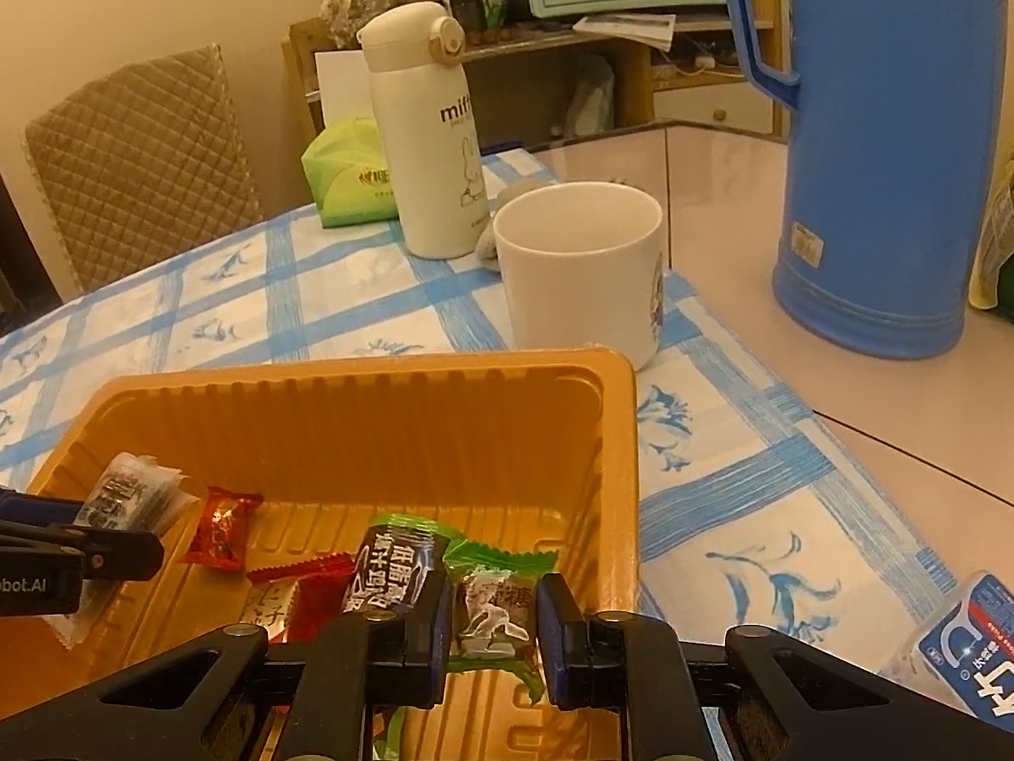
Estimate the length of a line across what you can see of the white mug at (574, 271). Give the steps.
True span: about 7.9 cm
Opposite edges: (497, 266), (661, 278)
Span in the image = sqrt((661 - 497)^2 + (278 - 266)^2) = 164 px
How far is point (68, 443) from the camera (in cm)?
26.6
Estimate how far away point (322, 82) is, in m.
0.48
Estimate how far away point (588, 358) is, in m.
0.24
